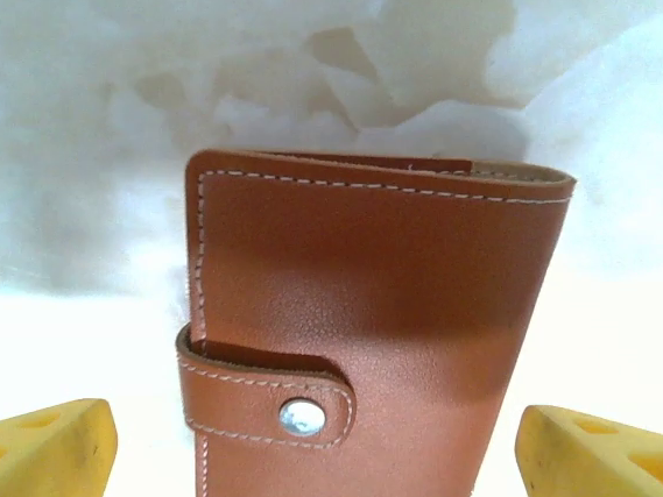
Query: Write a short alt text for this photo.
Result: A brown leather wallet or notebook cover with pale stitching lies on a white surface between two yellow gripper fingers.
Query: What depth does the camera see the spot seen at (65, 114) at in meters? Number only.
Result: 0.094
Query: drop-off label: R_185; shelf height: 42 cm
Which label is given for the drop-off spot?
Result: The drop-off label is R_185.
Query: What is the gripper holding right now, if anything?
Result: Nothing
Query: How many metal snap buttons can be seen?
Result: There is one metal snap button in view.
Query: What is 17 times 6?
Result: 102
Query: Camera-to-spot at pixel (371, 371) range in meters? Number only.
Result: 0.096
